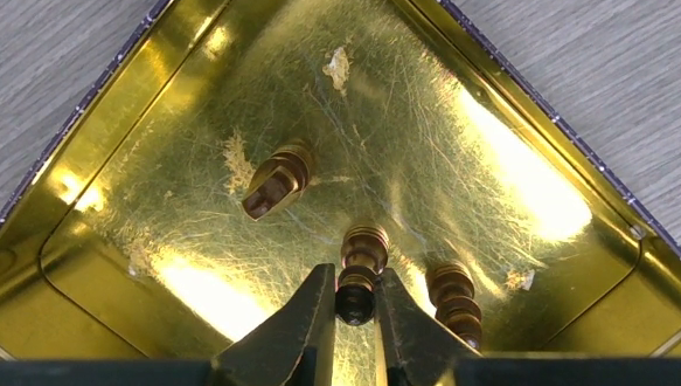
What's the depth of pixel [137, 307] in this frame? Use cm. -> 20.3 cm
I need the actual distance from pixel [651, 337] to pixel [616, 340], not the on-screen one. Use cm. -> 1.4 cm
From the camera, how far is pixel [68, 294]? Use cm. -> 20.2 cm
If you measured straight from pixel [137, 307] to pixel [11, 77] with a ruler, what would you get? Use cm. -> 9.5 cm
